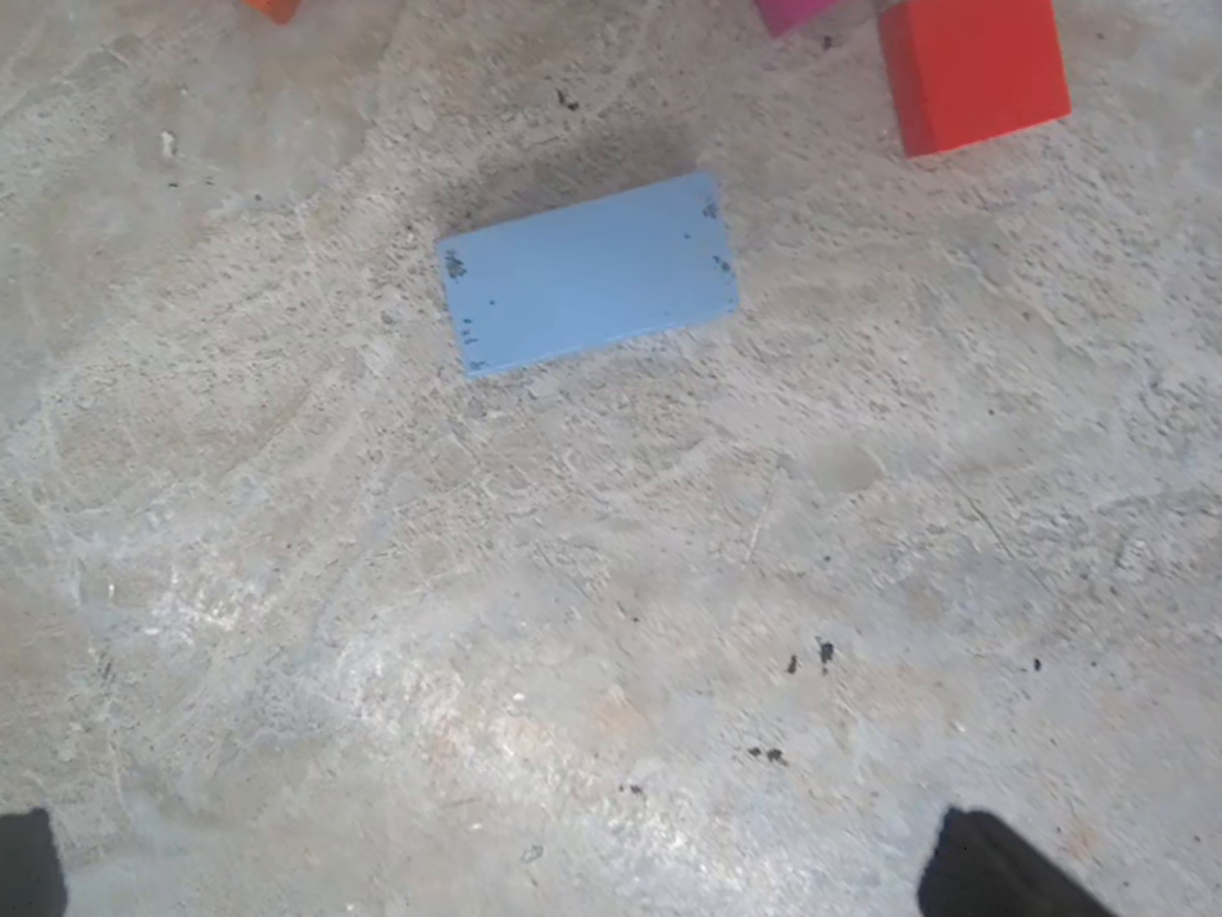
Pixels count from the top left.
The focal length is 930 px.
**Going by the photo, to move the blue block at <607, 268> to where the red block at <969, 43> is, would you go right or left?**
right

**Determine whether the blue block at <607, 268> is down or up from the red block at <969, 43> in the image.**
down

